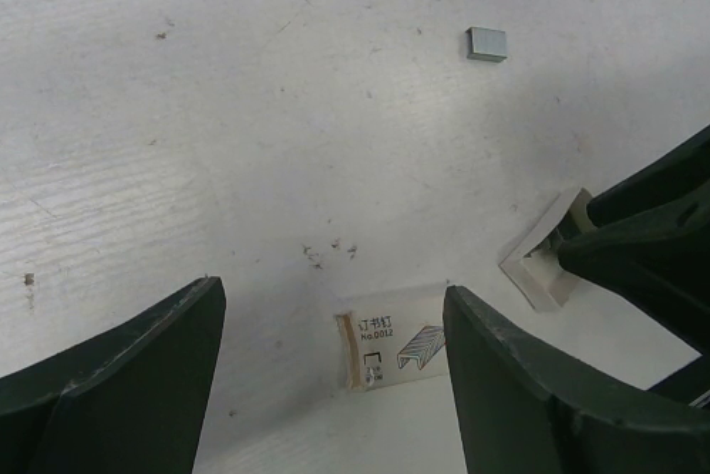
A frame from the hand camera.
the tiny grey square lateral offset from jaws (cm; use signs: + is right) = 6.4
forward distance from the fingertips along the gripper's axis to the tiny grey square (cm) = 14.3
